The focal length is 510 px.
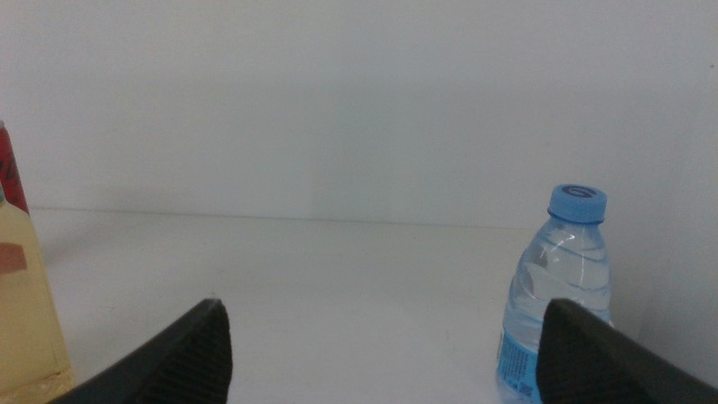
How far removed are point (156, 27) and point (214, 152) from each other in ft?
0.492

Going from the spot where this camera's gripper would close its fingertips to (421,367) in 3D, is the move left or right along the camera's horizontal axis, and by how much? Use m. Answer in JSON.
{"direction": "right", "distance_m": 0.041}

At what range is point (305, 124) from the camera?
0.594 meters

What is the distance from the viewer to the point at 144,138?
24.19 inches

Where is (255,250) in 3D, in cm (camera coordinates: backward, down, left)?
(-56.2, 5.5, 11.5)

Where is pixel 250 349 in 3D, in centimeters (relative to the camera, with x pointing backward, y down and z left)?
(-40.3, 11.7, 8.6)

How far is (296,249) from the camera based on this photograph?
1.863 feet

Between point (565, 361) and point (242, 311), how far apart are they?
0.381 meters

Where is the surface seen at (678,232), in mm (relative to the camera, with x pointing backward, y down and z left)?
(-592, 37, -370)

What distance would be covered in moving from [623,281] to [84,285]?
0.621m

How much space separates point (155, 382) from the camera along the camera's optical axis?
81 mm

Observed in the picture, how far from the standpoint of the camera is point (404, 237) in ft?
1.979

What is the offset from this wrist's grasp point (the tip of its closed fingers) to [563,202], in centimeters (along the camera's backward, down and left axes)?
(-17.1, -3.1, -11.0)

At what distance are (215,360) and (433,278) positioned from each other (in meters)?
0.427

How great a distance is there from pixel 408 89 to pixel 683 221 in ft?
1.146

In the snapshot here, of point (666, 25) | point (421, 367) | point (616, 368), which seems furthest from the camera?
point (666, 25)

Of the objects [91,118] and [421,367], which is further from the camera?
[91,118]

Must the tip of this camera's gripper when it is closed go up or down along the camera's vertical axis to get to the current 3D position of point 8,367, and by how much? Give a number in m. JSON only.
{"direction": "down", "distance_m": 0.070}

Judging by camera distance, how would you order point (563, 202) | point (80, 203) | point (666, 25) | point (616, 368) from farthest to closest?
point (80, 203), point (666, 25), point (563, 202), point (616, 368)

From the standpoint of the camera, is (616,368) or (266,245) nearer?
(616,368)

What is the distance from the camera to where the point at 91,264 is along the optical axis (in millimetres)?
520

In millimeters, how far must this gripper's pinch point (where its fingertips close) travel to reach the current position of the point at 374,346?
305

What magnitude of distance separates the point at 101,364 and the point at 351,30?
39.3 cm

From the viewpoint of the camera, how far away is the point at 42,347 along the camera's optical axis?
1.060 ft

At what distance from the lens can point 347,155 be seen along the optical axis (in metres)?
0.608

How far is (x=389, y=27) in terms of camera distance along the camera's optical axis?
0.543 m
